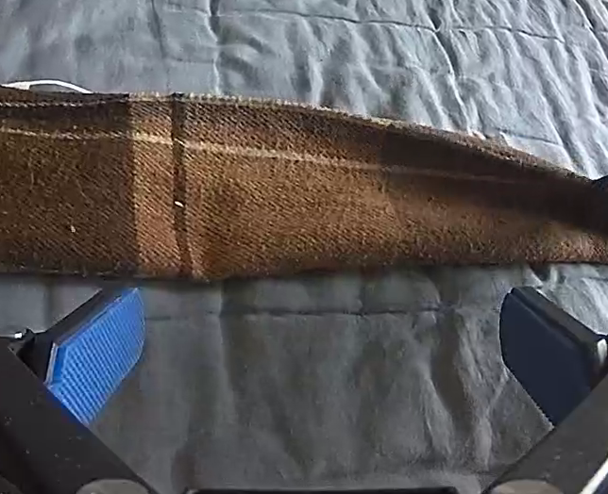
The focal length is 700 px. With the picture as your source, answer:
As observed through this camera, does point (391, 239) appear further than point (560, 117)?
No

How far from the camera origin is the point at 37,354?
0.105 metres

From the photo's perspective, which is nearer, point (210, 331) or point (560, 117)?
point (210, 331)

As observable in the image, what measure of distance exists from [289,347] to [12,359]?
22.1cm

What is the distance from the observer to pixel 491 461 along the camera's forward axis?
0.989 feet

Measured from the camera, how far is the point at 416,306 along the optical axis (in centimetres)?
34.3

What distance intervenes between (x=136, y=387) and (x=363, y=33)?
301 mm

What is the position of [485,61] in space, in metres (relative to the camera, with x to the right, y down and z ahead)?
(0.134, -0.134, 0.497)

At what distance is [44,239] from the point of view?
285 mm

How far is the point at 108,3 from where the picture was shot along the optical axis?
0.400 m

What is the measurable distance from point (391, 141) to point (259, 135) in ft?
0.238

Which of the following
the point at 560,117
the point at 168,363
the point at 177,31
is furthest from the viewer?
the point at 560,117

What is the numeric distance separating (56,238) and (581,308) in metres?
0.274

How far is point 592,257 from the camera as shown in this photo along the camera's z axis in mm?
394

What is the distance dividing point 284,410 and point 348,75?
227mm

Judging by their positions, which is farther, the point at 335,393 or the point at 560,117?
the point at 560,117

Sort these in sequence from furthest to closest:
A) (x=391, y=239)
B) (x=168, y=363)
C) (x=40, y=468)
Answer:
1. (x=391, y=239)
2. (x=168, y=363)
3. (x=40, y=468)

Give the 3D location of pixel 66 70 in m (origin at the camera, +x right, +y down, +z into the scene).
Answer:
(-0.128, -0.092, 0.357)

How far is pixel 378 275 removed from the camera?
0.348 metres

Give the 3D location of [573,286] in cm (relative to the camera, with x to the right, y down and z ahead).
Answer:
(15.1, 2.6, 38.1)

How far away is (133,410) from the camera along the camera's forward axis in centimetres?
27.1

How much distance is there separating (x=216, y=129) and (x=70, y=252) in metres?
0.095

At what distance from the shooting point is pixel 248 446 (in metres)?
0.278
